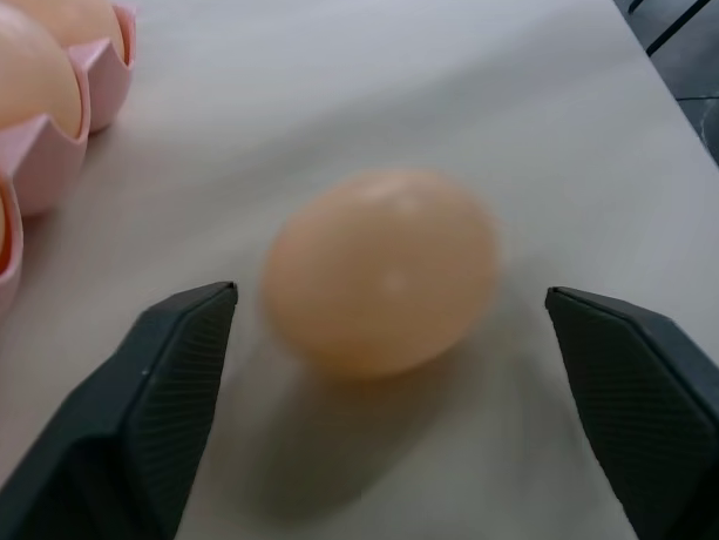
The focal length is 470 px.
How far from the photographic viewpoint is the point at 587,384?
0.085 m

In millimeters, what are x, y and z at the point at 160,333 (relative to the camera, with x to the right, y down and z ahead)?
(-30, 9, 68)

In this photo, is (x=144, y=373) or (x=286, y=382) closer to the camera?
(x=144, y=373)

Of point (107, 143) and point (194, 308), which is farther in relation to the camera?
point (107, 143)

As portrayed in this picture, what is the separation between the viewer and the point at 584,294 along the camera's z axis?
3.65 inches

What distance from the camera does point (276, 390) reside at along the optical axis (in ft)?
0.310

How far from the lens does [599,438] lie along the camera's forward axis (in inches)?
3.14

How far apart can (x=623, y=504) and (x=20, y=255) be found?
121 millimetres

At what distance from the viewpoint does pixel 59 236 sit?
120 millimetres

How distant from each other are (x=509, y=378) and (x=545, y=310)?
0.057 ft

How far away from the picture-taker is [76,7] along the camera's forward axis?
0.129 m

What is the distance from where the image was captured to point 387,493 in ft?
0.291

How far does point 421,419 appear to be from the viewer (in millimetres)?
94

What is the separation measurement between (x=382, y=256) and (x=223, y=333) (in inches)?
1.33

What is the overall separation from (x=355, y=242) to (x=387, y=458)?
4.3 centimetres

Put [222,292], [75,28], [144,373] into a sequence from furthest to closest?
[75,28] → [222,292] → [144,373]

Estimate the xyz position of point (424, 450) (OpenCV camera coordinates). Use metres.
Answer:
(0.013, 0.036, 0.092)

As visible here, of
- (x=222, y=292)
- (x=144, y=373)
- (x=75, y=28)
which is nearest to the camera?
(x=144, y=373)

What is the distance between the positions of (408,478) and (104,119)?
5.06 inches

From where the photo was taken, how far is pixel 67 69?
113 mm

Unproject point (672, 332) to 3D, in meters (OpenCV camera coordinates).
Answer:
(0.048, 0.010, 0.070)

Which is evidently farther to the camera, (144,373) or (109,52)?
(109,52)

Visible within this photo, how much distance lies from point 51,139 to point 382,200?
0.077 m
